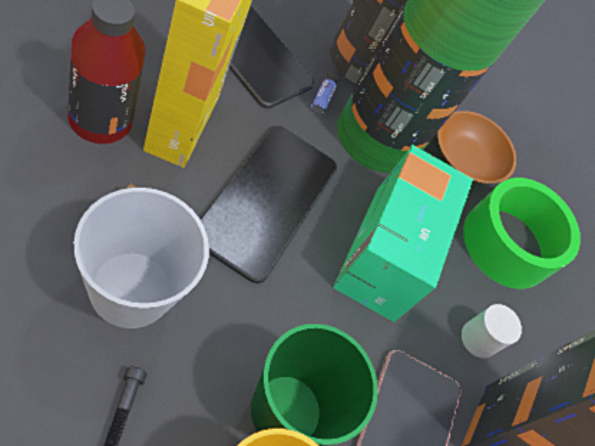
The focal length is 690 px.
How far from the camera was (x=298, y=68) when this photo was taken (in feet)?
2.280

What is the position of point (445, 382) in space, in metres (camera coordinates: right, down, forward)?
(0.122, 0.131, 0.577)

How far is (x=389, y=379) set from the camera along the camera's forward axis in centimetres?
56.3

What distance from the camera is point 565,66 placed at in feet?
2.769

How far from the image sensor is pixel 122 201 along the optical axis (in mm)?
494

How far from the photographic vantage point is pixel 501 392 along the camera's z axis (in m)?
0.558

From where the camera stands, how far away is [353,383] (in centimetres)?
49.7

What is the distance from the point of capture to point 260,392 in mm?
470

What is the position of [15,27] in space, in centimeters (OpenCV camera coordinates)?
(-26.0, -17.9, 62.1)

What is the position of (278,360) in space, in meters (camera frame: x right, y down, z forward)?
(-0.014, 0.100, 0.505)

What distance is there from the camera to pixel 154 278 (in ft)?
1.788

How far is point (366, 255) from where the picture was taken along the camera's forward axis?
539mm
